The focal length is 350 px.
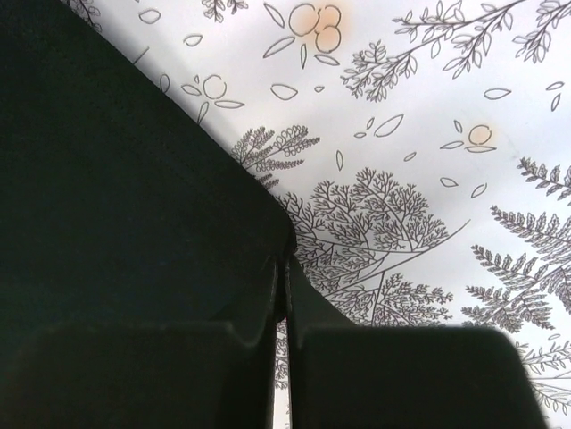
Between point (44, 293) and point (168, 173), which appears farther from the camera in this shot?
point (44, 293)

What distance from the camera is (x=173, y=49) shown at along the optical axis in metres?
0.118

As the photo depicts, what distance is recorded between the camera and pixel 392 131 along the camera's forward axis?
0.408 feet

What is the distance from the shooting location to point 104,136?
129mm

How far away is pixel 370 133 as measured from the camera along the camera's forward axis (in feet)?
0.411

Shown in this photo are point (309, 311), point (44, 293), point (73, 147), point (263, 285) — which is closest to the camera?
point (309, 311)

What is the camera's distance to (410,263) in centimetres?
14.8

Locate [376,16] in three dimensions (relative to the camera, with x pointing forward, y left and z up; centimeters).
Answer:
(10.9, -2.9, 6.3)

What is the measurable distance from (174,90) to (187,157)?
2.4cm

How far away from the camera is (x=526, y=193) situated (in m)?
0.131

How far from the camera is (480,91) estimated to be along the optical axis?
116mm

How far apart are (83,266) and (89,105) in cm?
7.2

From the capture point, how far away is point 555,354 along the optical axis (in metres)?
0.165

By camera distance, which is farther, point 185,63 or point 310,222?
point 310,222

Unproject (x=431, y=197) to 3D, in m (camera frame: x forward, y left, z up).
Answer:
(0.135, -0.056, 0.008)

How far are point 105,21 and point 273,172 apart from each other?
0.076 metres

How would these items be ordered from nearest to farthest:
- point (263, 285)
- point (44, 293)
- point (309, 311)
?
point (309, 311) → point (263, 285) → point (44, 293)

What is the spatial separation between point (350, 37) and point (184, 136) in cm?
6.7

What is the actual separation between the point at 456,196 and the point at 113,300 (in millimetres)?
157

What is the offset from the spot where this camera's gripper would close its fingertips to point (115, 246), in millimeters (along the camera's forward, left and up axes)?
(1, 72, 7)

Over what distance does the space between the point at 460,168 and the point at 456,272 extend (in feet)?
0.153

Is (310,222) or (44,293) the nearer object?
(310,222)

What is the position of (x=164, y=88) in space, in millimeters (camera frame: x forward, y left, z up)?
(124, 43, 46)

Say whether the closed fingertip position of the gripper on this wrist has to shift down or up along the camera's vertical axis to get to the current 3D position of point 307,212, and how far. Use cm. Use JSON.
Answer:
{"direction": "up", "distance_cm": 2.2}

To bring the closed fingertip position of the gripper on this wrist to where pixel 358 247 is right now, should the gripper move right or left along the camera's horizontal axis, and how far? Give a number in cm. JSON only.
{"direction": "right", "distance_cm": 3.2}

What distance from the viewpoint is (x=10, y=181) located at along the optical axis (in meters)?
0.139

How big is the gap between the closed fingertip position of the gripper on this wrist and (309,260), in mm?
12
